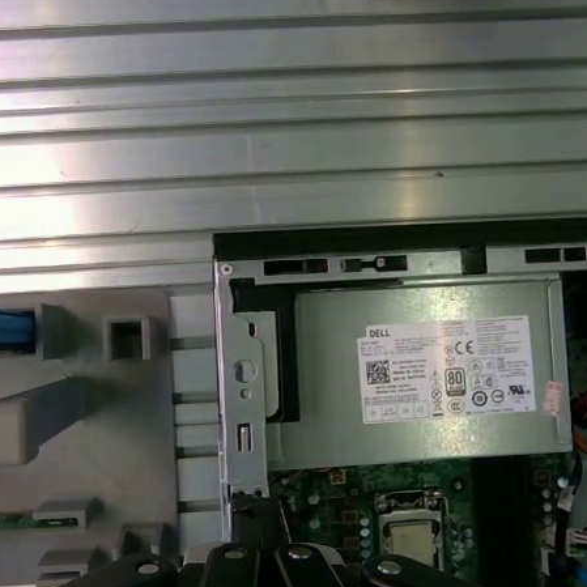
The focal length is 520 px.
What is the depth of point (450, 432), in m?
0.224
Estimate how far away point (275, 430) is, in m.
0.221
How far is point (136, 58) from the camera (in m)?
0.388
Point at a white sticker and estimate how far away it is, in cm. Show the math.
Position in the image: (442, 369)
Edge pixels: (359, 376), (531, 363)
Size in pixels = √((531 − 359)² + (376 − 363)²) = 172 px
Physical size ≈ 7.7 cm
Distance from the camera = focal length × physical size ÷ size in pixels = 520 × 7.7 ÷ 172 = 23.3 cm
